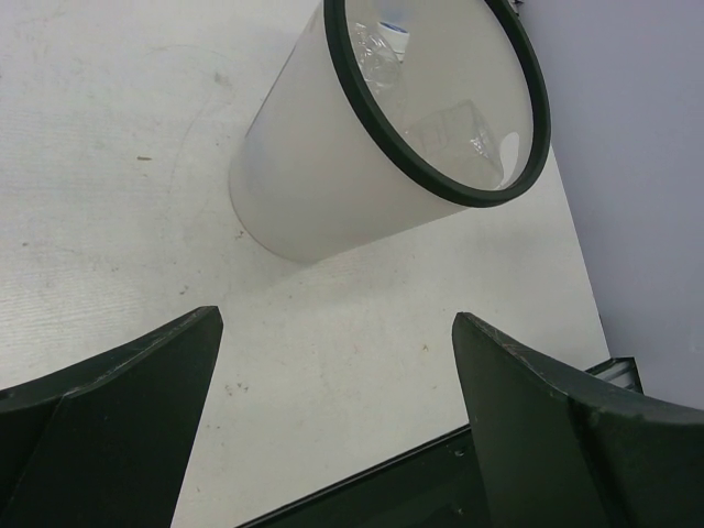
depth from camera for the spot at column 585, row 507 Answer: Approximately 7.0 centimetres.
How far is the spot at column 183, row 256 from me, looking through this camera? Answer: Approximately 40.3 centimetres.
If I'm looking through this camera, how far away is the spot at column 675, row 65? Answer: Approximately 69.0 centimetres.
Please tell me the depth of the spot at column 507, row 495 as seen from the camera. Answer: Approximately 9.9 centimetres.
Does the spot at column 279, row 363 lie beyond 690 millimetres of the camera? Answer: No.
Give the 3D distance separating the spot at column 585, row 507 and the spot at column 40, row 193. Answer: Approximately 41.9 centimetres.
